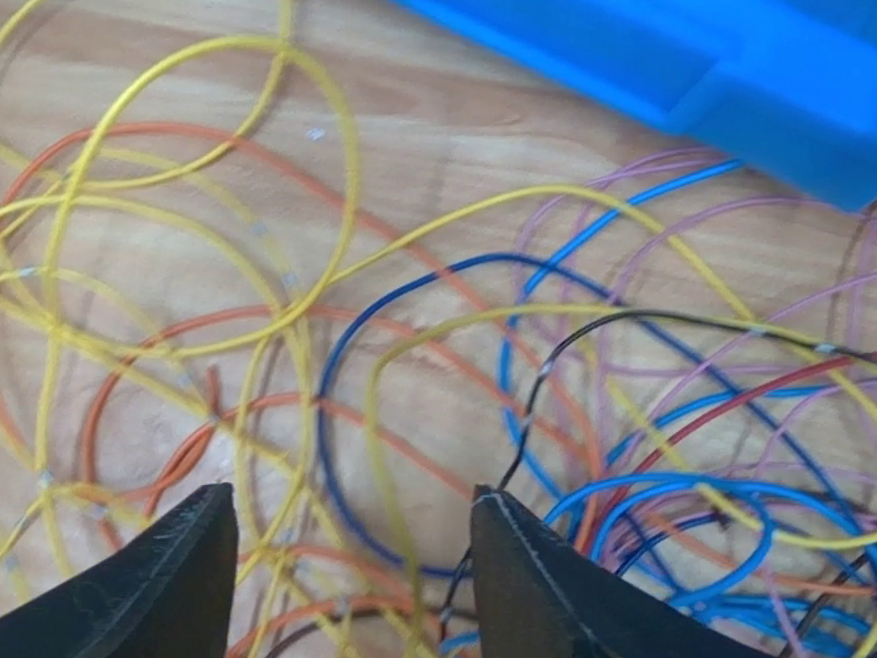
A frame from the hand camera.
What is the projected distance from the fingertips to the blue two-part bin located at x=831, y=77 along the approach direction?
=> 0.059 meters in the pointing direction.
Find the left/right offset of the blue two-part bin relative to the tips of the gripper.
=> Something like 0.085 meters to the right.
